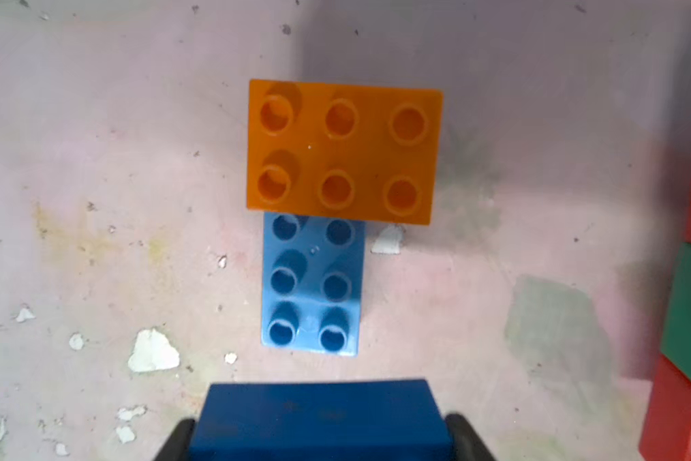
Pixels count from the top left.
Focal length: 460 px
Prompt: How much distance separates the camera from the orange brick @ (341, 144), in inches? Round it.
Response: about 5 inches

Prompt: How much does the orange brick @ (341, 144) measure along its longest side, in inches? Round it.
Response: about 2 inches

